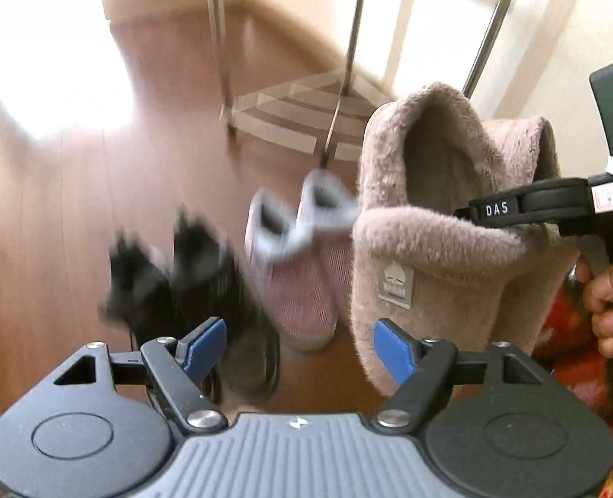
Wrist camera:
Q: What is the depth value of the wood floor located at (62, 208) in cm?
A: Its depth is about 59.2 cm.
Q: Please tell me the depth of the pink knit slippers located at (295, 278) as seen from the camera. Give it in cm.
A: Close to 54.3 cm.
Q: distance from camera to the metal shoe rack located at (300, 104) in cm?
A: 78.4 cm from the camera.
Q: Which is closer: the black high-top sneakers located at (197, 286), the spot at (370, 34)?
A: The closer one is the black high-top sneakers located at (197, 286).
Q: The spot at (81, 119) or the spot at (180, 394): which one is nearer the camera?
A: The spot at (180, 394), by the look of it.
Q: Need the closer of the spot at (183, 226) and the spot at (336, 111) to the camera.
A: The spot at (183, 226) is the nearer one.
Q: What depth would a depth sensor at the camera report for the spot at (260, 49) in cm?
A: The depth is 93.7 cm.
